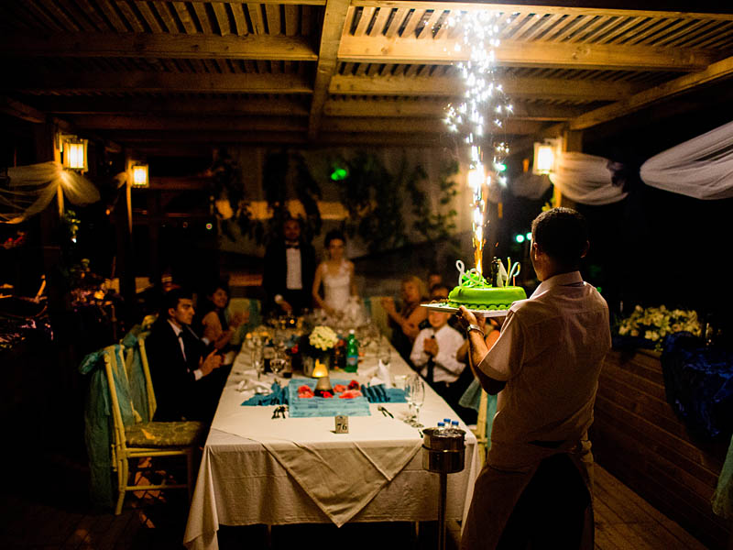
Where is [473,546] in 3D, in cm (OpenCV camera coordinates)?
(40, 103, 218)

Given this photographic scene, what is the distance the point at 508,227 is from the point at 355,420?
6.05 m

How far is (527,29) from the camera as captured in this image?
3714mm

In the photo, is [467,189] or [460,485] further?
[467,189]

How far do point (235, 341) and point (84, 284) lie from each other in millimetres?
2140

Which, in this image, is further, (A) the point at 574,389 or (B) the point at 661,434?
(B) the point at 661,434

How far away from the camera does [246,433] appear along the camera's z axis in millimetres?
2970

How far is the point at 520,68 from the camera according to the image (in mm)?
4696

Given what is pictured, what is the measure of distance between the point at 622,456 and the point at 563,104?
3.43 meters

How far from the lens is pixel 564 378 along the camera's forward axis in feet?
6.57

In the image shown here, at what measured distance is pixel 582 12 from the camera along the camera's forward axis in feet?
10.0

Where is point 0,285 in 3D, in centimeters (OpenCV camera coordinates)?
(-402, 12, 647)

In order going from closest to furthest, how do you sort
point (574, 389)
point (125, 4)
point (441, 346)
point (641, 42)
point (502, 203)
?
point (574, 389) → point (125, 4) → point (641, 42) → point (441, 346) → point (502, 203)

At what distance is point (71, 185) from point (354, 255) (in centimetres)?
389

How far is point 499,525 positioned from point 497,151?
203 centimetres

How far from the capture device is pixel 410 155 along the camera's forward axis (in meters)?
8.35

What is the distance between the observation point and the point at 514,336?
6.61ft

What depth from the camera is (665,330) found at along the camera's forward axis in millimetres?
4473

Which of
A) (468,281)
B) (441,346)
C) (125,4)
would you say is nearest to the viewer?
(468,281)

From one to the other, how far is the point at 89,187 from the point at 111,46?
2.90 meters

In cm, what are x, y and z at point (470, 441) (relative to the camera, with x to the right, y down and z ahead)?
(52, 83, 288)

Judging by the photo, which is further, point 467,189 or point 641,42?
point 467,189

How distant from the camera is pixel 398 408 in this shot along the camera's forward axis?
134 inches
